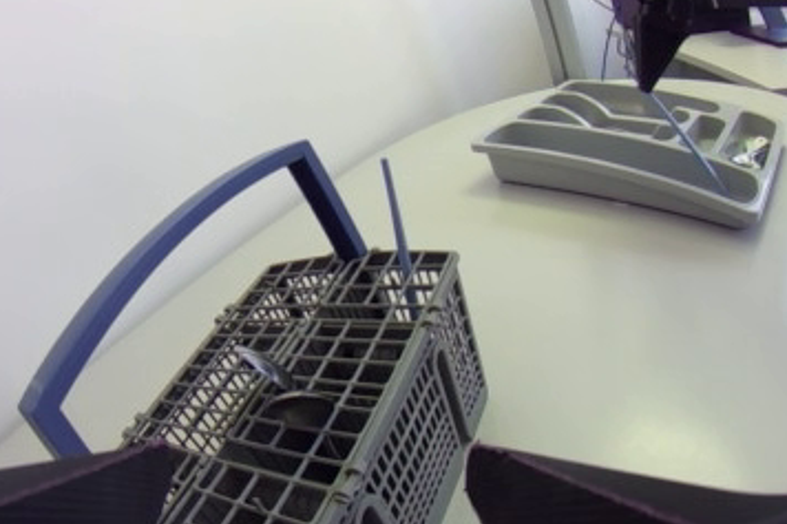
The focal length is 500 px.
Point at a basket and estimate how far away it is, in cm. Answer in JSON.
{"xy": [308, 505], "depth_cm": 19.4}
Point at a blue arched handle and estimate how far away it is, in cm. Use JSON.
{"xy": [292, 155], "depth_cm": 26.0}
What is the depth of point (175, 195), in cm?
68.9
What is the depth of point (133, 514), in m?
0.086
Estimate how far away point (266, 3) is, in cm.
66.9
